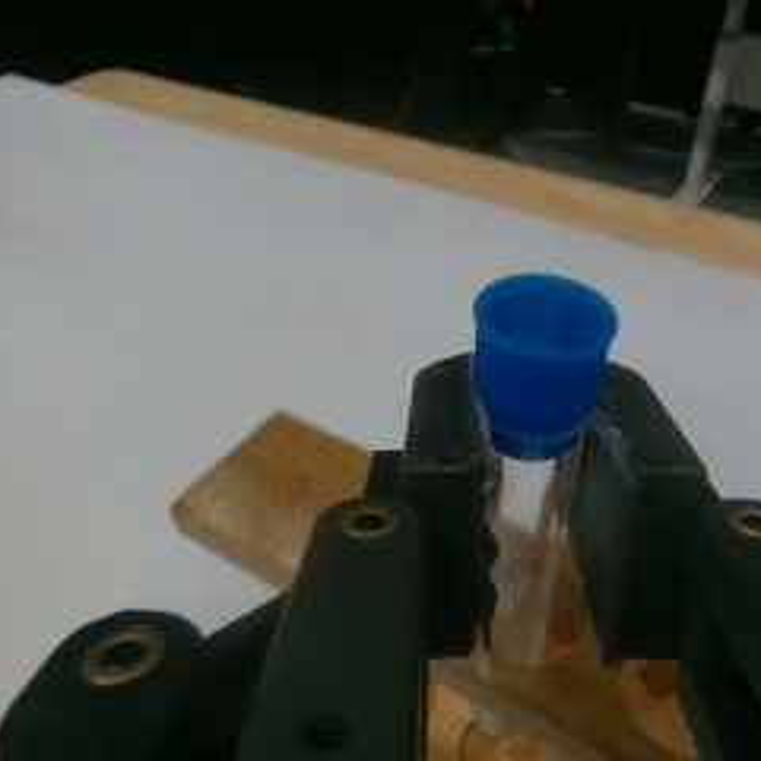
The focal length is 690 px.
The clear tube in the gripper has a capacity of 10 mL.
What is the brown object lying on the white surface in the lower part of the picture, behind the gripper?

It is a flat piece of wood that looks like a rack with round holes.

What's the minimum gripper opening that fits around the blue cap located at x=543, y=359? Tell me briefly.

Somewhere near 13 mm.

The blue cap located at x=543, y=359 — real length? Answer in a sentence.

That's around 20 mm.

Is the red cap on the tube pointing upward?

The cap is blue, and it points upward.

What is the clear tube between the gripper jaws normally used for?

It is normally used to hold small amounts of liquid or other samples.

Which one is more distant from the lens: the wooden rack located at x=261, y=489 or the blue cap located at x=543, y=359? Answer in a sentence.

The wooden rack is the more distant one.

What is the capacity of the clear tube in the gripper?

The clear tube has a capacity of 10 mL.

